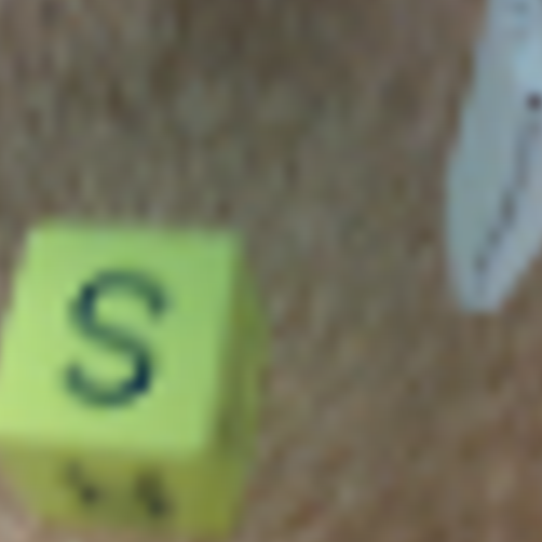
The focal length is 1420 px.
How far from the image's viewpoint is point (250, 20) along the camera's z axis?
276 millimetres

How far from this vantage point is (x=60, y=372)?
0.204 meters

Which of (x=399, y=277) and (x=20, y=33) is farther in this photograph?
(x=20, y=33)

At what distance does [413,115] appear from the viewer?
261 millimetres

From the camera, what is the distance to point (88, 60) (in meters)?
0.276

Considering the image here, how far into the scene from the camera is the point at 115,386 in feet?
0.662

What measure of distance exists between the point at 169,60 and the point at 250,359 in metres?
0.074

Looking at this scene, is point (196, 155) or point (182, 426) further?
point (196, 155)

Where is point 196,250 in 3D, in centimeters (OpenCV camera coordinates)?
(-1.1, -0.3, 21.0)

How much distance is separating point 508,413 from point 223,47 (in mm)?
91

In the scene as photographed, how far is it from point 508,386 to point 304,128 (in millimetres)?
62

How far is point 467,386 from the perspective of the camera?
0.234 m

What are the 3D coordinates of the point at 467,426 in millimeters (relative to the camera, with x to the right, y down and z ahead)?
(31, 25, 231)

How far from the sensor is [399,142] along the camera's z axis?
0.258 m

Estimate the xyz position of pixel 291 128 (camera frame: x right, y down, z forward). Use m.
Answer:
(0.004, -0.026, 0.263)

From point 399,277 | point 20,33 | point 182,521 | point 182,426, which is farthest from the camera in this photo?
point 20,33

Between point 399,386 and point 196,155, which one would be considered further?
point 196,155

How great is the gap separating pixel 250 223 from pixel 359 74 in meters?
0.037

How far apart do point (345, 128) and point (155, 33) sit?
0.045 m

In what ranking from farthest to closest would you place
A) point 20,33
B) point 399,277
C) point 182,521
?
point 20,33 → point 399,277 → point 182,521

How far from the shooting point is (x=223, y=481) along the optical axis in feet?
0.702

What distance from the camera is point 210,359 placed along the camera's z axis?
0.202 metres
